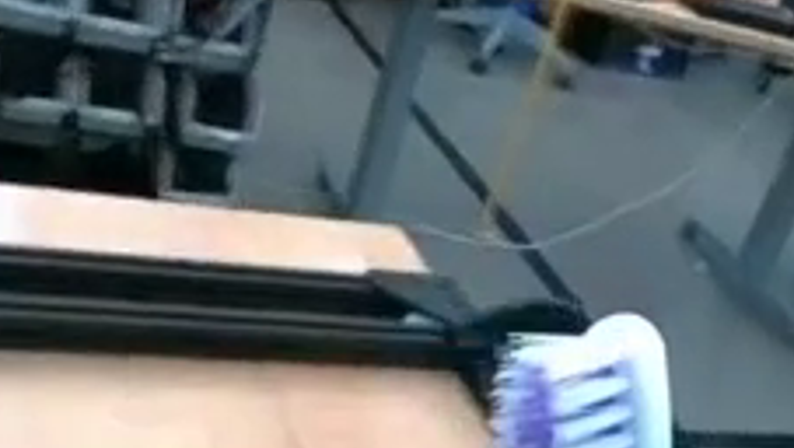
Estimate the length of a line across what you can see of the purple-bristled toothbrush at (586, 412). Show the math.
Physical size ≈ 1.8 cm
Endpoints: (491, 421), (668, 406)
Size in pixels = √((668 − 491)² + (421 − 406)²) = 178 px
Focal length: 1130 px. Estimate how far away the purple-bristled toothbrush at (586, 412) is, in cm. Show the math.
Depth = focal length × physical size / size in pixels = 1130 × 1.8 / 178 = 11.4 cm
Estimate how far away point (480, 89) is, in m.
4.05
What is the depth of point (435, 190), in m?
3.11
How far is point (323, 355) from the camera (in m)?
0.64
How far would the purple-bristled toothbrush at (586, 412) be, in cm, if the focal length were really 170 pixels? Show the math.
Depth = focal length × physical size / size in pixels = 170 × 1.8 / 178 = 1.7 cm
